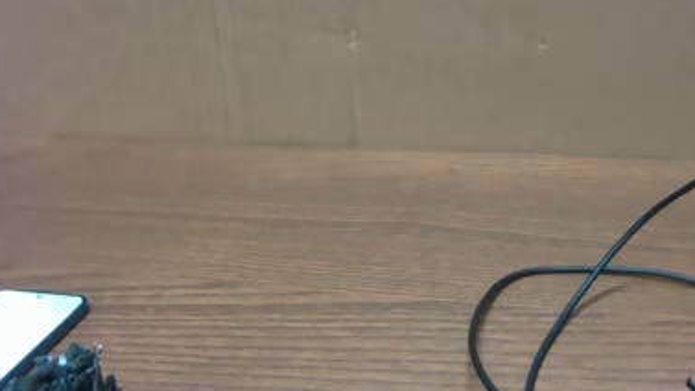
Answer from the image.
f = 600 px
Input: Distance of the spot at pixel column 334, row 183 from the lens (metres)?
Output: 0.583 metres
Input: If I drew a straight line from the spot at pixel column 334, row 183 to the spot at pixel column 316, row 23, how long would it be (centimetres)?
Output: 16.7 centimetres
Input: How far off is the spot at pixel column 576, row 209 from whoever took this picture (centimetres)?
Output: 49.9 centimetres
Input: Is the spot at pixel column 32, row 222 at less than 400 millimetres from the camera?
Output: no
